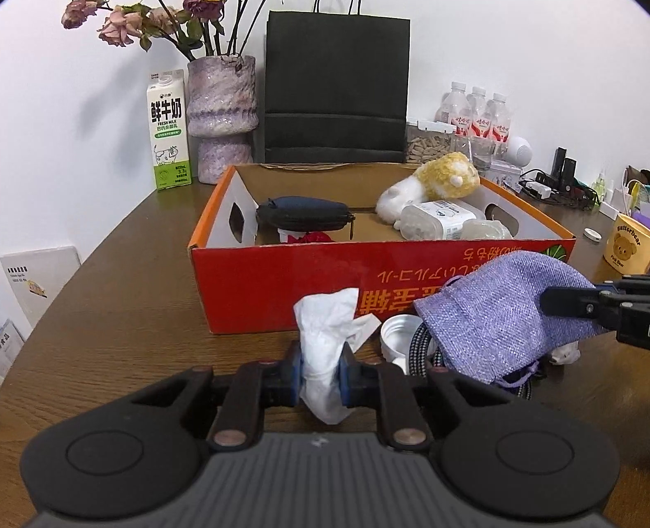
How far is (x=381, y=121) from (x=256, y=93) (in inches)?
9.71

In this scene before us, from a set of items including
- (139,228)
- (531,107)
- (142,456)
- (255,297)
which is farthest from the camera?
(531,107)

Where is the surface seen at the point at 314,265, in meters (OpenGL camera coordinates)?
(-0.006, -0.001, -0.188)

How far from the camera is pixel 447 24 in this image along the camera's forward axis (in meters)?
0.500

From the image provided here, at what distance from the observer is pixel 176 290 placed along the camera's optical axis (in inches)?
10.16

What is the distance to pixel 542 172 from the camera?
67.4cm

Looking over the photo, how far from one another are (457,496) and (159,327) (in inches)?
9.27

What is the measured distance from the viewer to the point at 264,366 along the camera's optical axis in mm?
94

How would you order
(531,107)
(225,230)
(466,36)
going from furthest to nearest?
(531,107) → (466,36) → (225,230)

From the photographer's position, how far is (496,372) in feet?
0.504

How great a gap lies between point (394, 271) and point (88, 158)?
76.5cm

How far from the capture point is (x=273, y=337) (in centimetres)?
21.4

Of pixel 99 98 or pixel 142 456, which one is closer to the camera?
pixel 142 456

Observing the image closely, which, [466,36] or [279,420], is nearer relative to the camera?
[279,420]

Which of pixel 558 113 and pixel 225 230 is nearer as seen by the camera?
pixel 225 230

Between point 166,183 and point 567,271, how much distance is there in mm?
622

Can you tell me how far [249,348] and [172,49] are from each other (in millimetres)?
645

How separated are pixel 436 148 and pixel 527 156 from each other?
0.969 ft

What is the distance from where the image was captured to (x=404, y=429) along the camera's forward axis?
0.061m

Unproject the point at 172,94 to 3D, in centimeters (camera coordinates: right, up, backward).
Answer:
(-27.8, 31.5, -45.2)

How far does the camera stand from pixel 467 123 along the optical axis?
580 millimetres

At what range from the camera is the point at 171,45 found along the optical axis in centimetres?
47.0

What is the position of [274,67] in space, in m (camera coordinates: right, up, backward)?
(-0.086, 0.340, -0.446)
